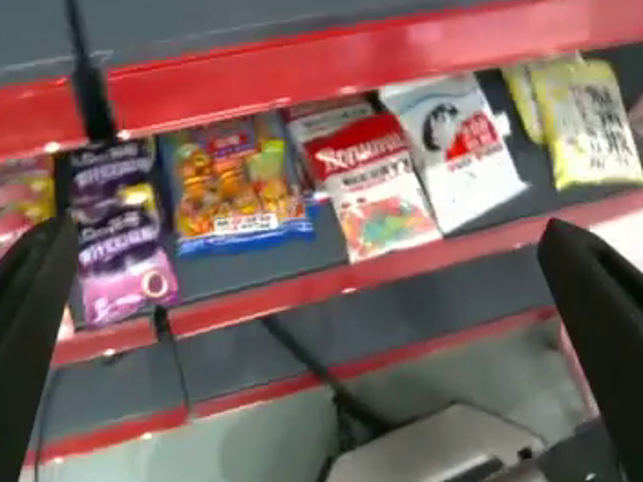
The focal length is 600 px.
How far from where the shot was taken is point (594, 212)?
0.849 metres

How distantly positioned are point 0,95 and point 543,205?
2.256 feet

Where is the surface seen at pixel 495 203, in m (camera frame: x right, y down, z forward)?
(0.220, -0.045, 0.790)

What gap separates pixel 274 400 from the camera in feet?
3.657

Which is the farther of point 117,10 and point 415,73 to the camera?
point 415,73

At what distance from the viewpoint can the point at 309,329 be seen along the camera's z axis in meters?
1.080

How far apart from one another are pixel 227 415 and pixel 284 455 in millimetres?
129

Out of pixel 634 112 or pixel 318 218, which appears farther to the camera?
pixel 634 112

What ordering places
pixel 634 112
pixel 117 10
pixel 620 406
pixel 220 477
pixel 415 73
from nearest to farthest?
1. pixel 620 406
2. pixel 117 10
3. pixel 415 73
4. pixel 634 112
5. pixel 220 477

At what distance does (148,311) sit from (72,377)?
0.412 meters

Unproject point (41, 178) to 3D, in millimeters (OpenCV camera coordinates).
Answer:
(-335, -74, 688)

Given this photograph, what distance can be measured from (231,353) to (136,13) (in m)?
0.778

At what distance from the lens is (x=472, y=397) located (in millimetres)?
1227

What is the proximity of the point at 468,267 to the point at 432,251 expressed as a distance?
0.427 metres

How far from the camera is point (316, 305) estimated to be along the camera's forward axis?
1.097m

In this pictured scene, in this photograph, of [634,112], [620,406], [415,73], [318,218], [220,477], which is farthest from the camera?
[220,477]

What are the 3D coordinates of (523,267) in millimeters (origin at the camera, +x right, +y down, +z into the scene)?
(388, 55, 1202)

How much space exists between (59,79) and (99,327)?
40.1 centimetres

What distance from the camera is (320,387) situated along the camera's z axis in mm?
1132

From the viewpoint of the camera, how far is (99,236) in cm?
67.7

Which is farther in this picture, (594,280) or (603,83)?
(603,83)

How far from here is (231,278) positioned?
0.692 metres

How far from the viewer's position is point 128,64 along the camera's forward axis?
1.029ft
